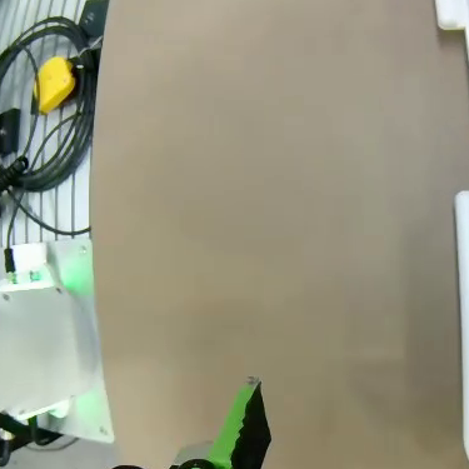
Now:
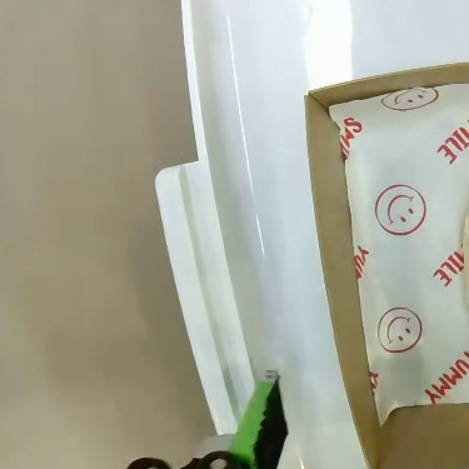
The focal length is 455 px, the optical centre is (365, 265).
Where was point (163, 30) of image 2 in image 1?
[440, 105]
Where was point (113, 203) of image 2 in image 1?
[392, 212]
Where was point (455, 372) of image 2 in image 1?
out of view
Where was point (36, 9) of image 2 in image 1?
[330, 62]
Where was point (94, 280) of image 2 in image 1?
[363, 265]
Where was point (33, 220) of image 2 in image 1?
[313, 215]
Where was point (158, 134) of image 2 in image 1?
[434, 172]
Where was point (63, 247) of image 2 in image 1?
[340, 238]
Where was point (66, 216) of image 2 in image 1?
[348, 216]
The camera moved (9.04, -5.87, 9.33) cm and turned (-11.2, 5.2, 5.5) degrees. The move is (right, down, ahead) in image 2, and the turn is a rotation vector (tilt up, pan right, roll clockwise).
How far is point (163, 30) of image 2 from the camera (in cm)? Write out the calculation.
In image 1: (440, 105)
Lens distortion: too large to triangulate
Estimated depth ≈ 15.0 cm
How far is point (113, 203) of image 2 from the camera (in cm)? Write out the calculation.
In image 1: (392, 212)
Lens distortion: too large to triangulate
Estimated depth ≈ 16.7 cm
